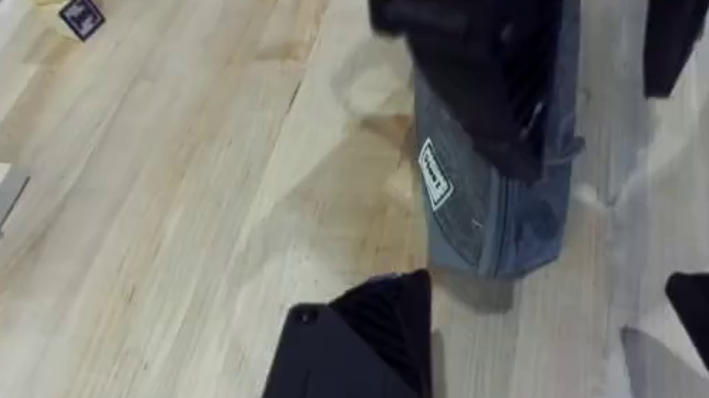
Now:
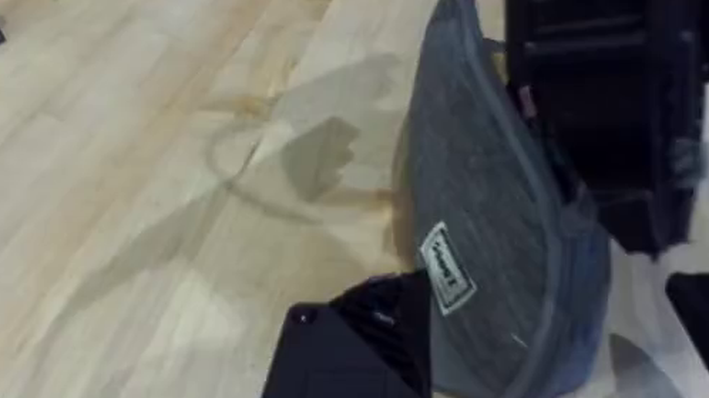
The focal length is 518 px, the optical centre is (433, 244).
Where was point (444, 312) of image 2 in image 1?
[433, 209]
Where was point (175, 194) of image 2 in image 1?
[242, 133]
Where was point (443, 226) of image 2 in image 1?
[429, 143]
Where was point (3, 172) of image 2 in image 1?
[122, 129]
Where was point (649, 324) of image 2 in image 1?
[619, 209]
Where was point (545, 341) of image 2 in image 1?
[496, 225]
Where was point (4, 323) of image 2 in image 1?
[142, 237]
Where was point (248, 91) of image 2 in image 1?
[289, 39]
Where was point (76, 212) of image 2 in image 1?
[175, 155]
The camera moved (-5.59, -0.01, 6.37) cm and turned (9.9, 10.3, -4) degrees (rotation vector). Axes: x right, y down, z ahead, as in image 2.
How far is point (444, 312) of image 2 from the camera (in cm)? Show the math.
Match in image 1: (433, 209)
Lens distortion: small
Without the rotation = (433, 209) rotated by (-9.9, -10.3, 4) degrees = (338, 296)
Shift in x = 338 - 444 = -106 px
Pixels from centre = 338 - 433 = -95 px
Depth = (focal length * move right - pixels from centre * move ahead) / shift = (518 * (-5.59) - (-95) * 6.37) / (-106) = (-2895.62 - (-605.15)) / (-106) = -2290.47 / (-106) = 21.6 cm
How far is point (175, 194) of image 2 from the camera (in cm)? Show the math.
Match in image 1: (242, 133)
Lens distortion: small
Without the rotation = (242, 133) rotated by (-9.9, -10.3, 4) degrees = (140, 202)
Shift in x = 140 - 175 = -35 px
Pixels from centre = 140 - 433 = -293 px
Depth = (focal length * move right - pixels from centre * move ahead) / shift = (518 * (-5.59) - (-293) * 6.37) / (-35) = (-2895.62 - (-1866.41)) / (-35) = -1029.21 / (-35) = 29.4 cm
